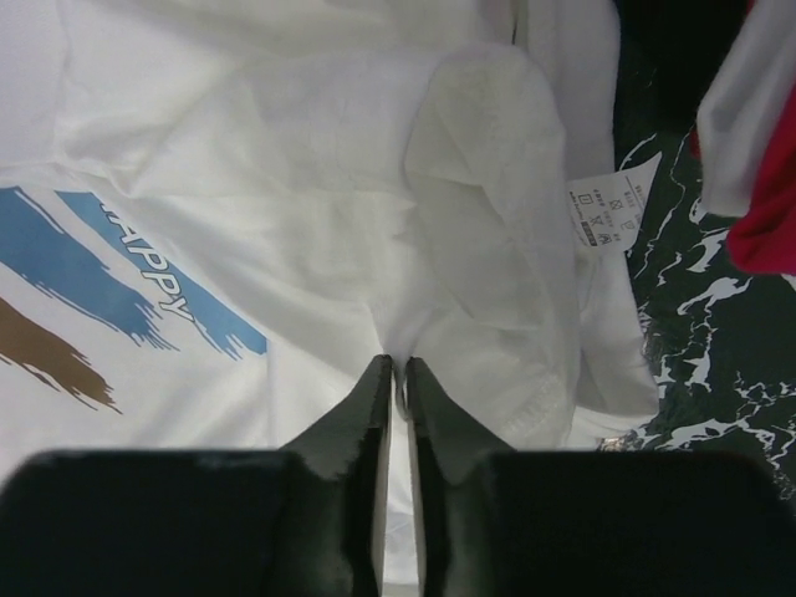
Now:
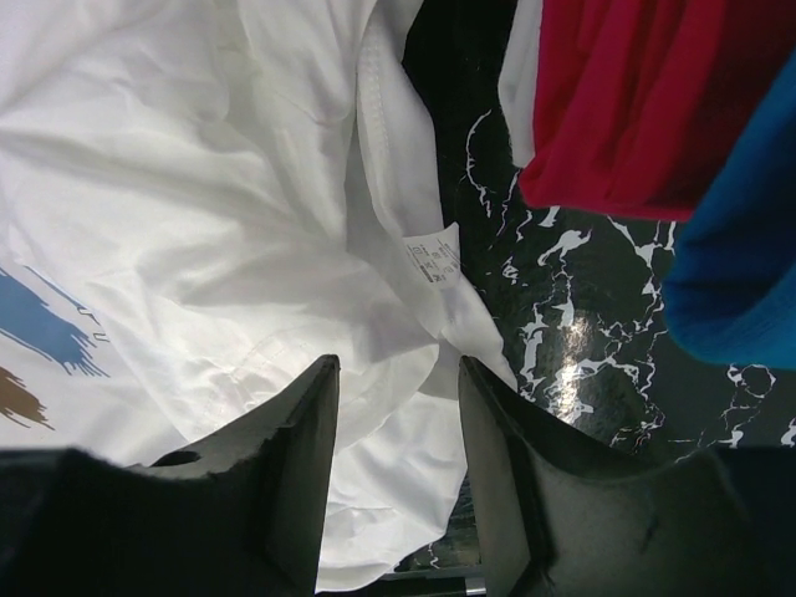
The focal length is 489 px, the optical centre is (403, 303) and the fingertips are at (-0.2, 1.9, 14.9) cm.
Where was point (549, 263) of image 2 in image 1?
[690, 312]
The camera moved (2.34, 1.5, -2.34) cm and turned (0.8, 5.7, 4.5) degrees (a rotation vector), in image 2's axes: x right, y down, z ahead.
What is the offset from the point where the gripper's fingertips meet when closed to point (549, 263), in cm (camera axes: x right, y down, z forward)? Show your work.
In image 1: (690, 312)
Lens distortion: small
Corrected for the turn = (690, 312) rotated by (-0.8, -5.7, -4.5) degrees = (628, 299)
Parallax in x = 628 − 549 = 79 px
Pixels from centre = 628 − 403 = 225 px
Depth = (focal length × move right − pixels from centre × move ahead) / parallax = (489 × 2.34 − 225 × (-2.34)) / 79 = (1144.26 − (-526.5)) / 79 = 1670.76 / 79 = 21.1 cm
Right of the camera = (x − centre x) × depth / focal length = (549 − 403) × 21.1 / 489 = 6.3 cm
Down from the camera = (y − centre y) × depth / focal length = (263 − 303) × 21.1 / 489 = -1.7 cm
Offset = (right, down, depth) − fingertips = (6.3, -1.7, 21.1) − (-0.2, 1.9, 14.9) = (6.5, -3.6, 6.2) cm
Between the fingers? no
